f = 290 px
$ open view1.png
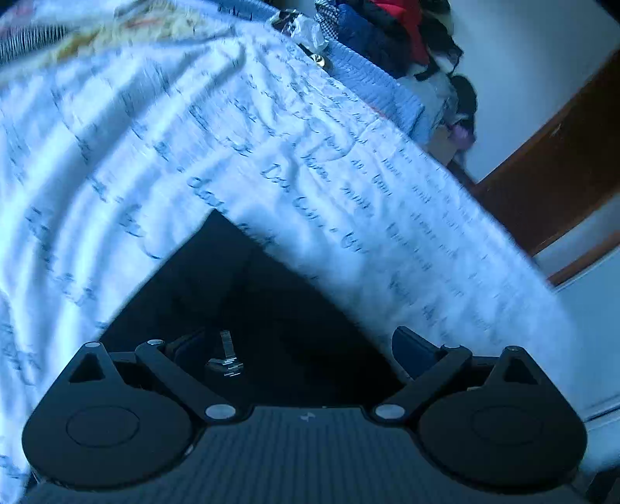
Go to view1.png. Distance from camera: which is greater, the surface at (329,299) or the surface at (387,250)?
the surface at (387,250)
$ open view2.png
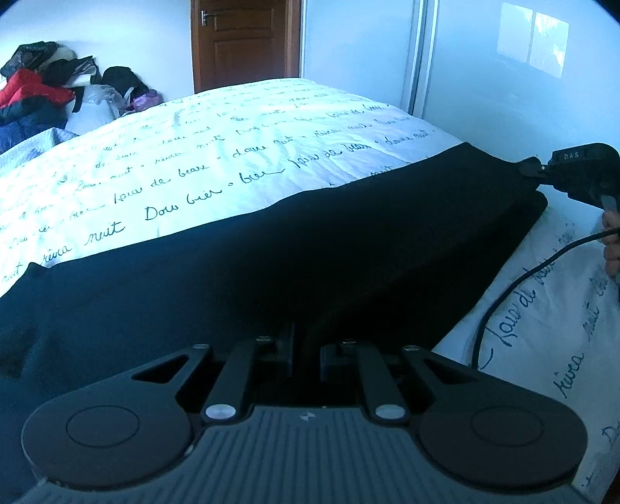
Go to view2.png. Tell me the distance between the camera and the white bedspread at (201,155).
12.9 inches
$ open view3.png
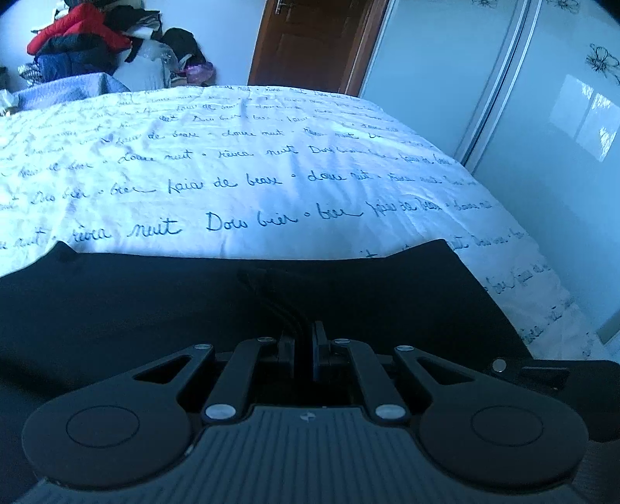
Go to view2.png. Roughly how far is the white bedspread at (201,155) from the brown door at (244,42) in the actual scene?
87.6 inches
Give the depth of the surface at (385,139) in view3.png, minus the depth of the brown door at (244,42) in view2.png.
-52.8 inches
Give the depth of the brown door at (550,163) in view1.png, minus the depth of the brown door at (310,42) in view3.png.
-12.2 inches
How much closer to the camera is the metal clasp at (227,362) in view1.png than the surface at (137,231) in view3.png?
1.2 inches
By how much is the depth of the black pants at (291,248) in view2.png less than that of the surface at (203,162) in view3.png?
4.3 inches
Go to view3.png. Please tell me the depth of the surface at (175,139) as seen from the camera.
12.8 inches
